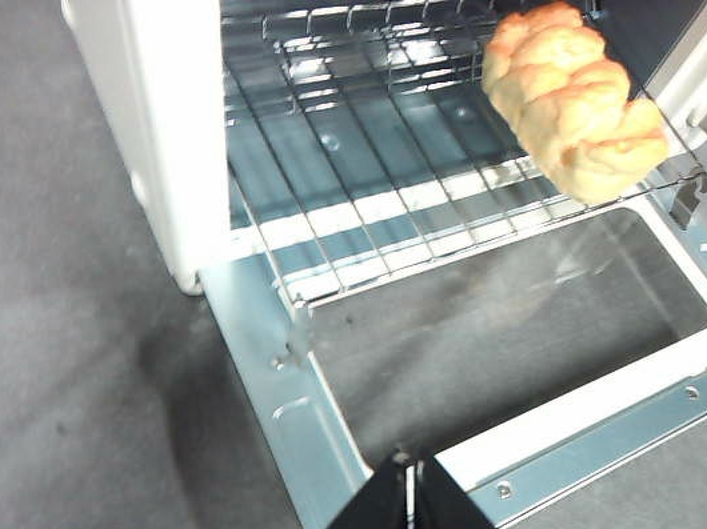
**What is the lateral distance, with direction, from the gripper tips to the bread located at 595,140?**
8.6 centimetres right, roughly.

**Are my finger tips less than 12 centimetres off from the oven located at 411,293? Reply YES or NO.**
NO

**how much further forward from fingertips to the bread located at 595,140**
Around 19.3 centimetres forward.

**Figure out if the end effector must move up or down in its own image frame to point at the bread located at 595,140.**
Shift up.

